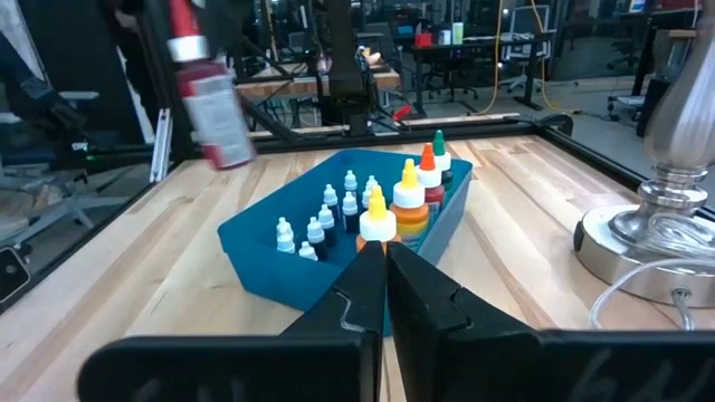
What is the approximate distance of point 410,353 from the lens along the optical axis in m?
0.08

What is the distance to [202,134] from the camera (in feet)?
0.85

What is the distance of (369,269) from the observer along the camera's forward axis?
0.08 metres

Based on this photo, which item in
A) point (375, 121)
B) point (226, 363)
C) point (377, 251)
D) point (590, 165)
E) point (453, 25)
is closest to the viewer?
point (226, 363)

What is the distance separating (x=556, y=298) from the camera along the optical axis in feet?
1.03

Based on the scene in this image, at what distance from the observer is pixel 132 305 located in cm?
34.1

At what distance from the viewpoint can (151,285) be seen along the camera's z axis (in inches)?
14.47

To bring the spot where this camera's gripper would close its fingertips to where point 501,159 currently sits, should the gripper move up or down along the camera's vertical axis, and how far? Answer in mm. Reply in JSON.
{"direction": "up", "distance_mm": 90}

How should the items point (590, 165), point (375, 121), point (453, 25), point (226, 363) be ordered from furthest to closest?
1. point (453, 25)
2. point (375, 121)
3. point (590, 165)
4. point (226, 363)

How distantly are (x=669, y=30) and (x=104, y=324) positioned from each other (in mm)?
3743

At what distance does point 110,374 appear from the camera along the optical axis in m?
0.03

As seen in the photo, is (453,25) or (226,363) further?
(453,25)

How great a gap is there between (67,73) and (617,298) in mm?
3707

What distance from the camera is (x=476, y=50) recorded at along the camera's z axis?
3.46 m

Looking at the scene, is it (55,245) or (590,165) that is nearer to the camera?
(590,165)

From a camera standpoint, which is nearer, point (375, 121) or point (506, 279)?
point (506, 279)

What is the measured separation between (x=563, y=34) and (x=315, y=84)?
11.224 ft

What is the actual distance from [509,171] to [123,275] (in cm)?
54.1

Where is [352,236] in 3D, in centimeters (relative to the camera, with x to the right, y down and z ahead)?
(-0.4, 4.1, 42.5)

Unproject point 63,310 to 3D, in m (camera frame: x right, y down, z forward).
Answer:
(-0.275, 0.103, 0.338)

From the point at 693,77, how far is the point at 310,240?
1.151 ft

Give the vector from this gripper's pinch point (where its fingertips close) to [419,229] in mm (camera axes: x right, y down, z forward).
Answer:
(42, 5, 193)

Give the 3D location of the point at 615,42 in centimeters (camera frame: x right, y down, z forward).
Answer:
(269.5, -164.2, 375.0)

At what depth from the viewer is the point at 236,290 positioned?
1.151 feet

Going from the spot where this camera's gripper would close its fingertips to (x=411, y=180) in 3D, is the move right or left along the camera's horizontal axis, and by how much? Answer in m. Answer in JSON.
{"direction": "right", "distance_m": 0.035}

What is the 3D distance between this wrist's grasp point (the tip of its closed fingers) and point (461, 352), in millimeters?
55

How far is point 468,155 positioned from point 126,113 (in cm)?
326.0
